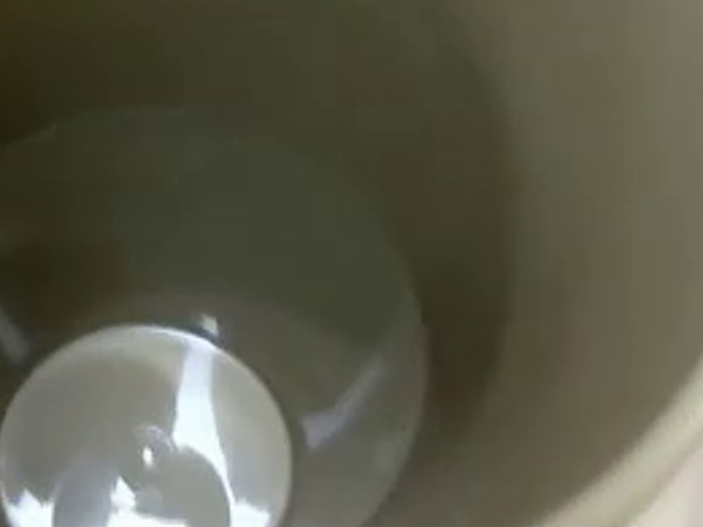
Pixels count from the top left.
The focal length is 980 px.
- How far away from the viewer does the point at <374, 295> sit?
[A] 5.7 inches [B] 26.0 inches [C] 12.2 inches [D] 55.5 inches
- [A]
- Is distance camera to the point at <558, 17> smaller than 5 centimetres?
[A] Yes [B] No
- [B]
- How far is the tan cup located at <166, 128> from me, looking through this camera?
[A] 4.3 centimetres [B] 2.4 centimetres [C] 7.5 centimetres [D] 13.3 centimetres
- [D]
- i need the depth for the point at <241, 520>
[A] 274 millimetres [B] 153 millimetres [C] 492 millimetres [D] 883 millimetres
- [B]
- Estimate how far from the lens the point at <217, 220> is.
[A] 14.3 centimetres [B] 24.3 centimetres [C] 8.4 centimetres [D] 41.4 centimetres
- [A]
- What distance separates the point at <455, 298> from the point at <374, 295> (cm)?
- 1.7 centimetres
